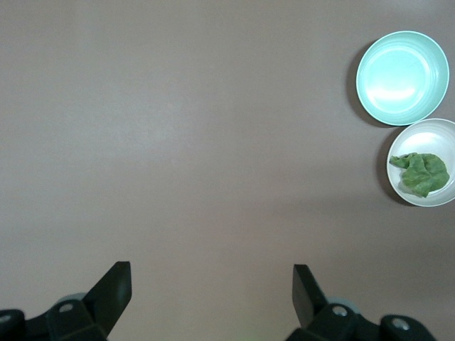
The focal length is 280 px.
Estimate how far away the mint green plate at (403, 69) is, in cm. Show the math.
Actual size ≈ 19.9 cm
Edges: (402, 31), (402, 125)
Size in pixels = 125 - 31 = 94 px
Distance = focal length * actual size / size in pixels = 280 * 19.9 / 94 = 59.3 cm
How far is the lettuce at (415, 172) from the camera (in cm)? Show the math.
Actual size ≈ 9.6 cm
Edges: (401, 181), (439, 158)
Size in pixels = sqrt((439 - 401)^2 + (181 - 158)^2) = 44 px
Distance = focal length * actual size / size in pixels = 280 * 9.6 / 44 = 61.1 cm
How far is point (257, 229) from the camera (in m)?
0.66
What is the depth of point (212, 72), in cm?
61.7
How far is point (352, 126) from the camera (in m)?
0.63
